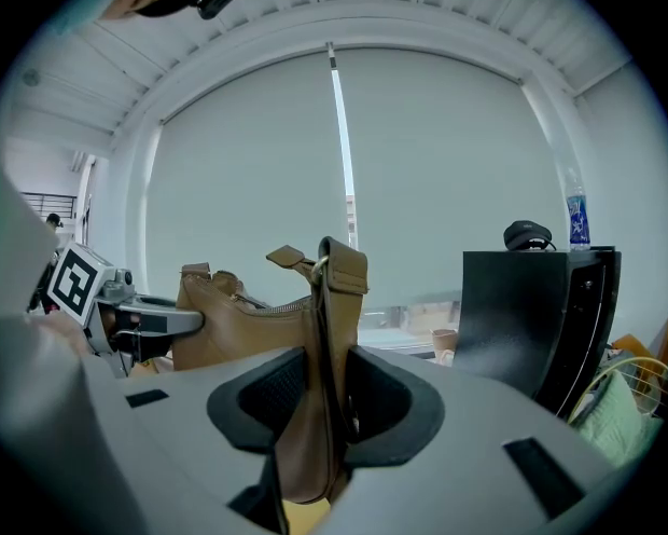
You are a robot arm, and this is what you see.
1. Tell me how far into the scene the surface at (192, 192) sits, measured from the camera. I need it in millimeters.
843 millimeters
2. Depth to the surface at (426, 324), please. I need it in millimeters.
1065 millimeters
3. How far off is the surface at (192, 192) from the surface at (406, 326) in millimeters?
1821 millimeters
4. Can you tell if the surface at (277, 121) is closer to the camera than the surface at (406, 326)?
yes
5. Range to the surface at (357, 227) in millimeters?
759 millimeters
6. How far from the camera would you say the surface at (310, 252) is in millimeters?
795 millimeters
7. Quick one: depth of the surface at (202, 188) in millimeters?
830 millimeters
